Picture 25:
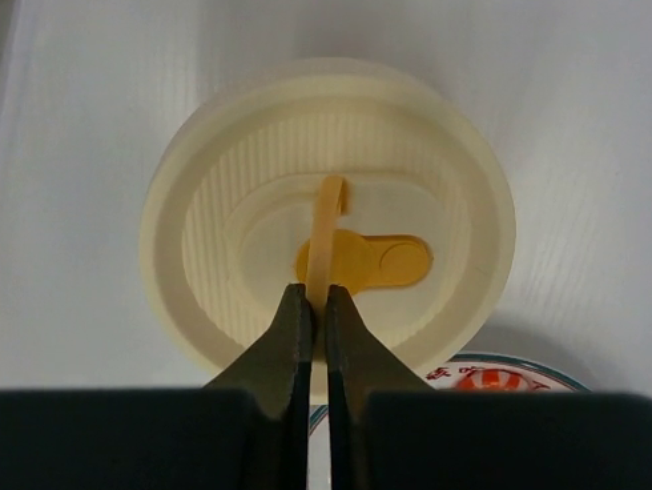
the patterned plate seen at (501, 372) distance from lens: 0.275 m
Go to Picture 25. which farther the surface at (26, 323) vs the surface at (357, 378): The surface at (26, 323)
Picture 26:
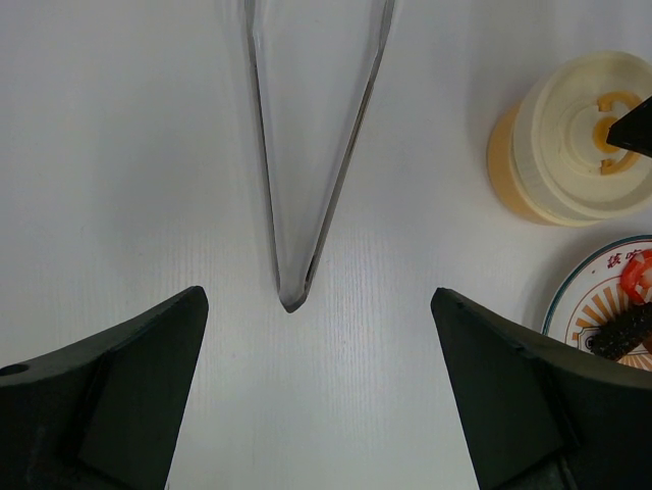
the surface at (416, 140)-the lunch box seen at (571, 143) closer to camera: The lunch box seen at (571, 143)
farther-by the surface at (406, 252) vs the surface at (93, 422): 0.260 m
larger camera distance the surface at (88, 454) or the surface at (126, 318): The surface at (126, 318)
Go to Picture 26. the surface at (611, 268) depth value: 0.353 m
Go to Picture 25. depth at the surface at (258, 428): 0.042 m
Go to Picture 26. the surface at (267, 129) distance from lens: 0.319 m
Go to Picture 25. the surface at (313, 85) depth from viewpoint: 0.137 m
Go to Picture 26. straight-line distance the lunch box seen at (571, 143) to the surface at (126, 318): 0.359 m
